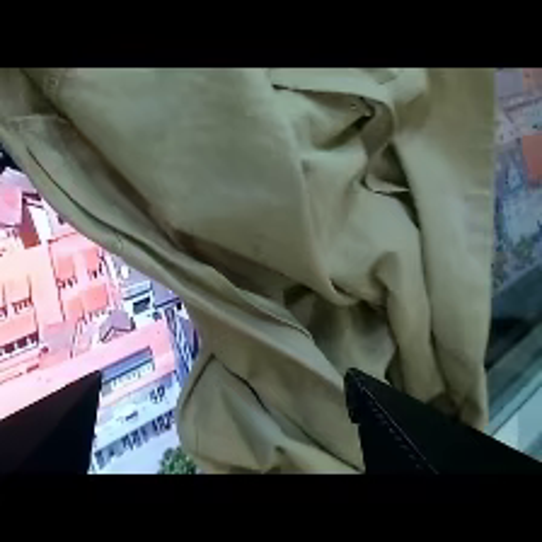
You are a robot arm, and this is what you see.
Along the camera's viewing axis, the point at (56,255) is 301 mm out.
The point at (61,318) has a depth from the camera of 303 mm.
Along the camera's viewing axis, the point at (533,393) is 589 mm out.
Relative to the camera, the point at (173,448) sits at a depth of 342 mm.
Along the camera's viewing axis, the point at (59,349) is 302 mm out.
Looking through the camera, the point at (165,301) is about 339 mm away.
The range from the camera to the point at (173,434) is 342 mm.
